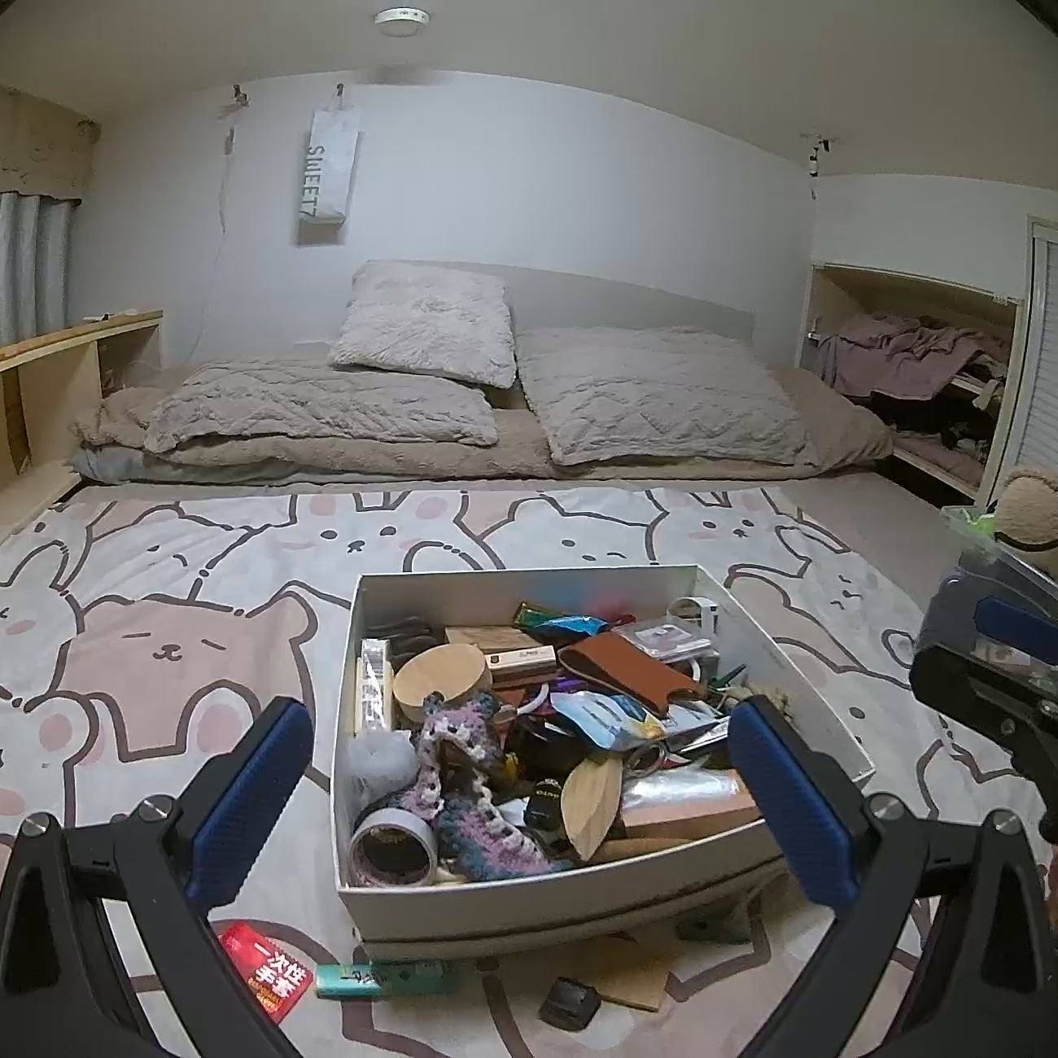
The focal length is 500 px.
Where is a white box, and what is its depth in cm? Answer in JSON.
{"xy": [554, 909], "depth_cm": 20.0}
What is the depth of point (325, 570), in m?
0.591
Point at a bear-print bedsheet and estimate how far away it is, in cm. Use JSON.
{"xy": [124, 637], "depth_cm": 41.5}
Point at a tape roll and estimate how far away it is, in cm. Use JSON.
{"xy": [391, 846], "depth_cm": 22.7}
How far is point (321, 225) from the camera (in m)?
0.962
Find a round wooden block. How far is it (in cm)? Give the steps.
Position in the image: (455, 670)
Edge pixels: (396, 699), (485, 656)
Size in pixels = √((485 - 396)² + (699 - 656)²) = 99 px
Real size ≈ 6.6 cm
Depth = focal length · real size / size in pixels = 500 · 6.6 / 99 = 33.3 cm
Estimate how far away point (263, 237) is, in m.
0.934
